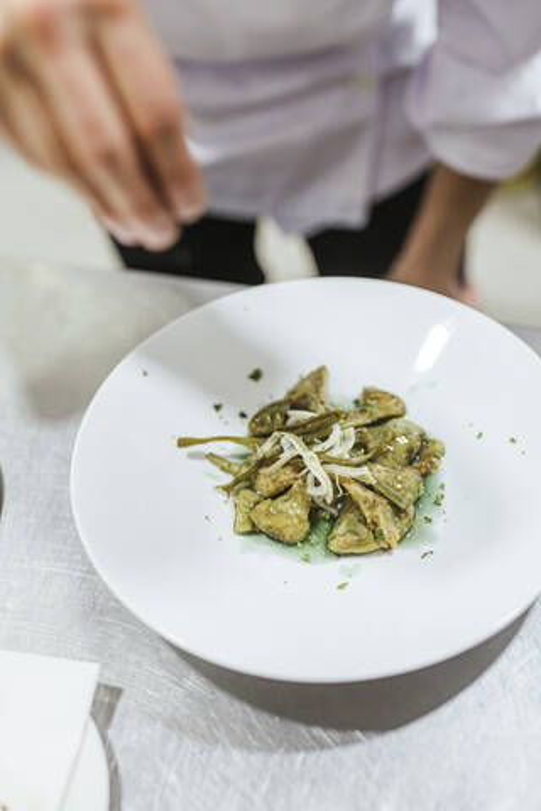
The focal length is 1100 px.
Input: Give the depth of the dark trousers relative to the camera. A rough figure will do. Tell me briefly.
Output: About 117 centimetres from the camera.
